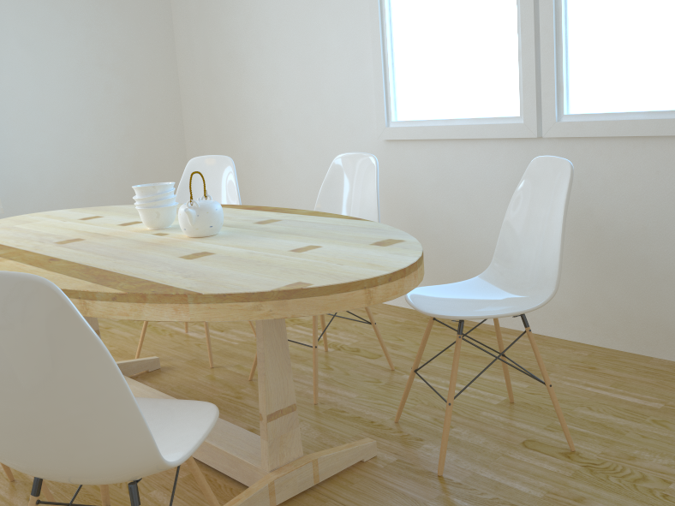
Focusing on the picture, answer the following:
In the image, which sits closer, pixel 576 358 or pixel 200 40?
pixel 576 358

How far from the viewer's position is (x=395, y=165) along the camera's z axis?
12.9 feet

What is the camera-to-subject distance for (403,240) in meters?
2.15

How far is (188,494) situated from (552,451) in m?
1.13

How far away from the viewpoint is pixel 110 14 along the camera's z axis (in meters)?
4.80

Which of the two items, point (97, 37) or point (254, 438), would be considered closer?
point (254, 438)

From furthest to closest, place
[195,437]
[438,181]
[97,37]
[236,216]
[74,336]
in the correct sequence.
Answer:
[97,37] > [438,181] > [236,216] > [195,437] > [74,336]

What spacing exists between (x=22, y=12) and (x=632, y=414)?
12.8 ft

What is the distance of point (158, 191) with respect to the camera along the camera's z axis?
260 centimetres

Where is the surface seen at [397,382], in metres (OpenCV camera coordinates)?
(0.24, 0.51, 3.05)

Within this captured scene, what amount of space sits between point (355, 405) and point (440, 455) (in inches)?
23.5

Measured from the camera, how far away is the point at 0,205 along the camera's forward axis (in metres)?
4.35

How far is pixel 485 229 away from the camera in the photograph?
11.8ft

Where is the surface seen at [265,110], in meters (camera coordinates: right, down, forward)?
(-0.44, -0.87, 4.59)

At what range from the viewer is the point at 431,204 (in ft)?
12.5

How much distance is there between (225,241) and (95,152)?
9.34ft

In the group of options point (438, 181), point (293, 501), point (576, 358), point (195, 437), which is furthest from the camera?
point (438, 181)

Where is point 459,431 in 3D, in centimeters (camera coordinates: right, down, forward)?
(41, 60, 259)

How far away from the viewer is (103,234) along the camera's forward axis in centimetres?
264

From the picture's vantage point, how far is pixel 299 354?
3.45 meters

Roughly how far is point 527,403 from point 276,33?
2.65 metres

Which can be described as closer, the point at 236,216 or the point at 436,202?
the point at 236,216

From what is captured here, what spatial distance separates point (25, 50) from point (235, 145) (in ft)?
4.55
